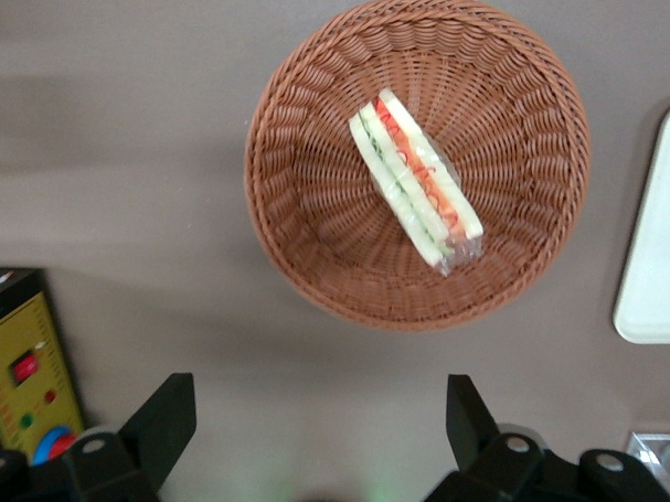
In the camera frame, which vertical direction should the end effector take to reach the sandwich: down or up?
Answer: up
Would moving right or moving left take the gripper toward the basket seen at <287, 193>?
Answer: left
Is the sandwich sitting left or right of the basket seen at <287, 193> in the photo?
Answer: right
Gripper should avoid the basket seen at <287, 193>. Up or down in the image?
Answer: down
